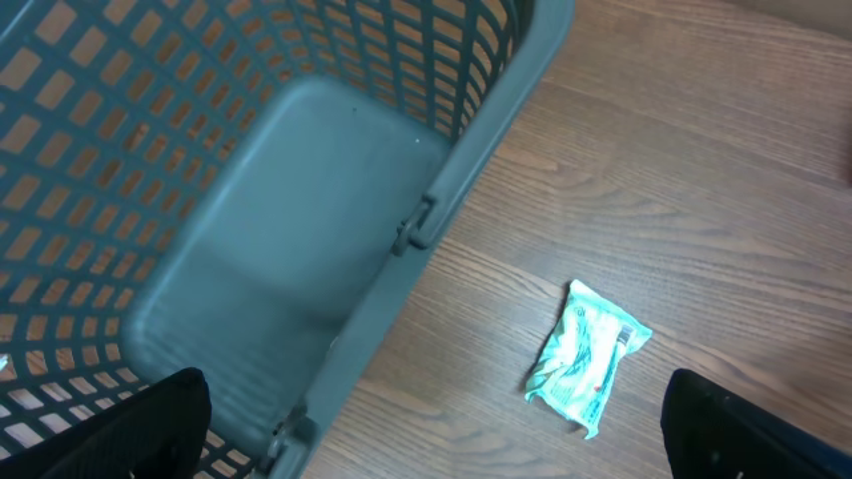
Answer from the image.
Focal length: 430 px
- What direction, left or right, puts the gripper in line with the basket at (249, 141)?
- Left.
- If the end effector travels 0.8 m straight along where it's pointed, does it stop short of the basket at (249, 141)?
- No.
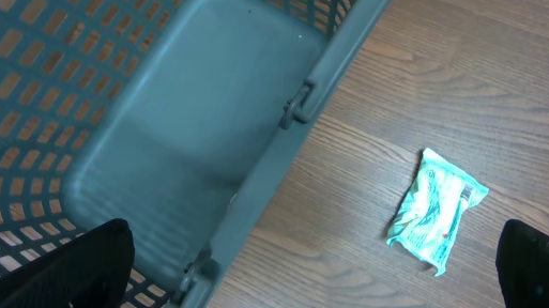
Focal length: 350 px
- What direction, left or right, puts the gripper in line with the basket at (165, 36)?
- Left.
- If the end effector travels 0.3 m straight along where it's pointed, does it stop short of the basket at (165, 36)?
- Yes.
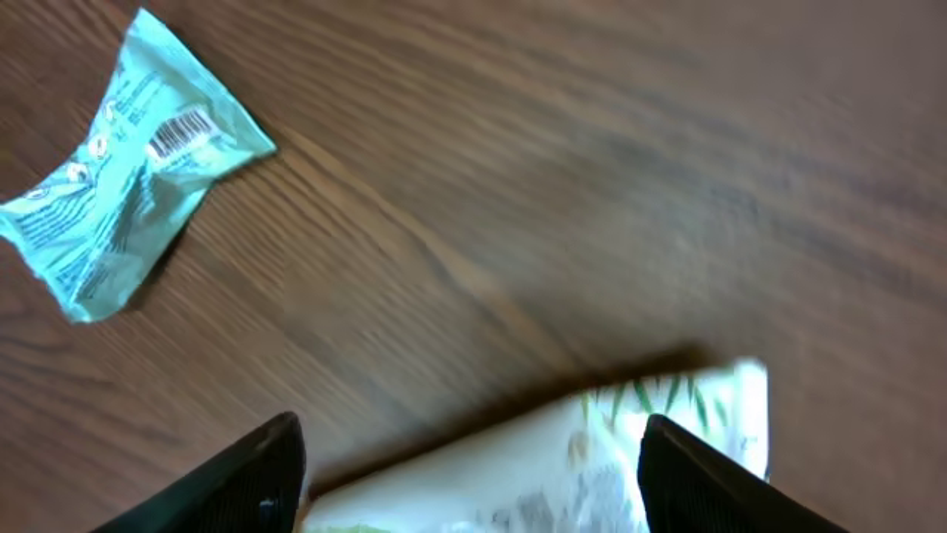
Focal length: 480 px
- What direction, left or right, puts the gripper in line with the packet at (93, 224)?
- Left.
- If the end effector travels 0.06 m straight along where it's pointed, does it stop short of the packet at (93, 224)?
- Yes.
